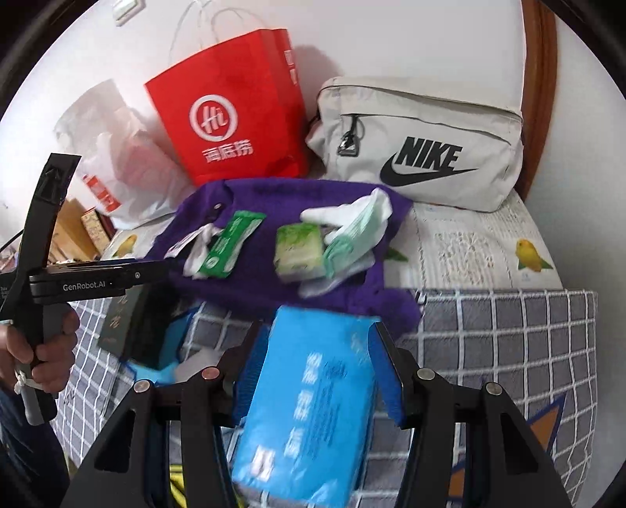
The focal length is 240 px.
Between the blue tissue pack at (309, 395) and the spot at (404, 110), the more distant from the lens is the spot at (404, 110).
The segment joining the blue tissue pack at (309, 395) and the beige Nike bag at (423, 145) has a length of 31.5 cm.
The distance from the camera to the spot at (480, 325) is 20.2 cm.
Depth-wise, of the beige Nike bag at (423, 145) and the grey checked cloth at (509, 336), the nearer is the grey checked cloth.
In this image, the depth of the spot at (121, 253) is roughly 39.3 cm.
